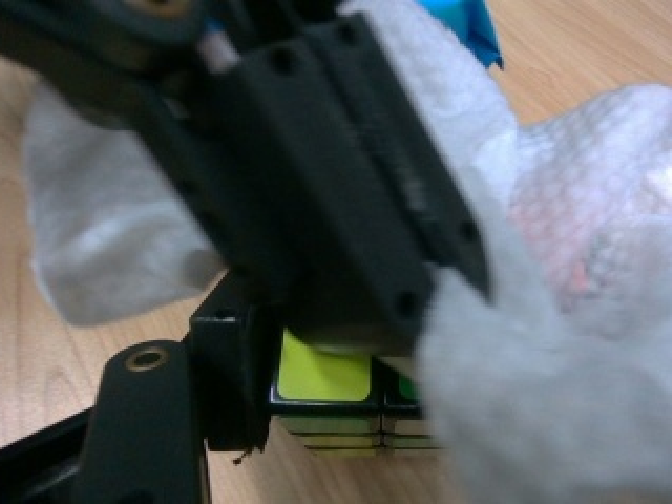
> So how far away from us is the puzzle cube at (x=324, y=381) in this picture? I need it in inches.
Estimated at 2.9 in.
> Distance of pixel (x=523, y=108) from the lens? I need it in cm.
Estimated at 25.2 cm.
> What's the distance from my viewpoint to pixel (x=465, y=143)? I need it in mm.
It's 80 mm away.
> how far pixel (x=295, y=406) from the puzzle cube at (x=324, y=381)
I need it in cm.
Approximately 0.6 cm.
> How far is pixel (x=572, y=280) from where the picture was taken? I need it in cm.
The camera is 6.6 cm from pixel (x=572, y=280).
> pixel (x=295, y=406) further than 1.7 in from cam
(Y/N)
Y
